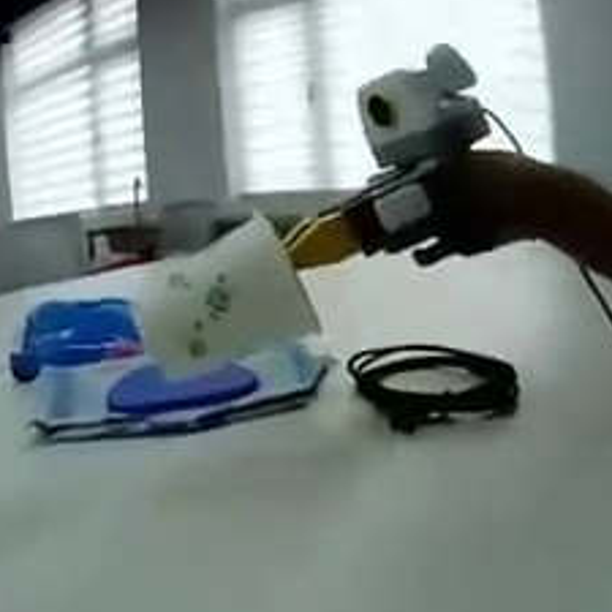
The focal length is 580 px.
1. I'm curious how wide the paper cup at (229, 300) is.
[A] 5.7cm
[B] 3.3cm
[A]
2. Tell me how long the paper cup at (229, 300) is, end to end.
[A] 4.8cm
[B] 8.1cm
[B]
